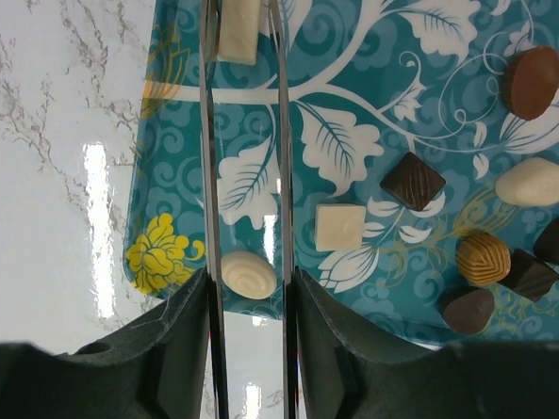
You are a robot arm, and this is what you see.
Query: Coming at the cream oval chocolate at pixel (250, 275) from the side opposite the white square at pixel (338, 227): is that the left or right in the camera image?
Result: left
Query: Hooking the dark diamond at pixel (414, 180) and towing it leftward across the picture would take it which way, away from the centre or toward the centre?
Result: toward the centre
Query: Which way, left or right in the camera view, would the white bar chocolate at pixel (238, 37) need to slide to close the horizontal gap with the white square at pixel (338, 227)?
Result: right
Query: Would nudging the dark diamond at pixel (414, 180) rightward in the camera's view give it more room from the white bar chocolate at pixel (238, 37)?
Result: yes
